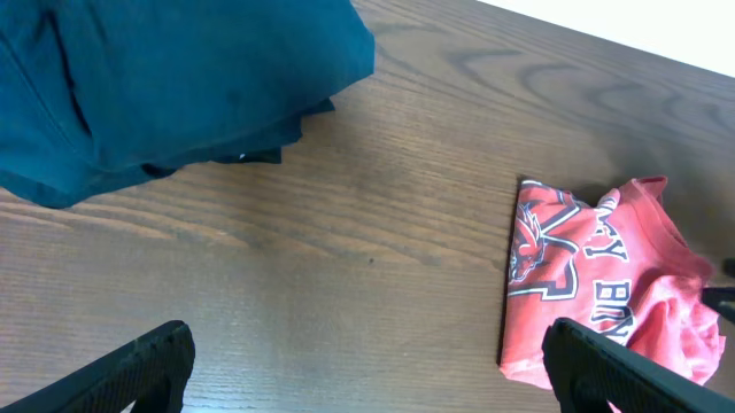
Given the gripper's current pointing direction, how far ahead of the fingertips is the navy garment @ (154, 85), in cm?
Something like 16.7cm.
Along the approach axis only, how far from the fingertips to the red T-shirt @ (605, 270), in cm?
The red T-shirt @ (605, 270) is 23.2cm ahead.
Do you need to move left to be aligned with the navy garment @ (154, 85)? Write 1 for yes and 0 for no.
1
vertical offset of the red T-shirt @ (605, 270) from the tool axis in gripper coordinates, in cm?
It's 14.6cm down.
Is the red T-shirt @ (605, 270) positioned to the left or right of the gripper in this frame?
That's right.
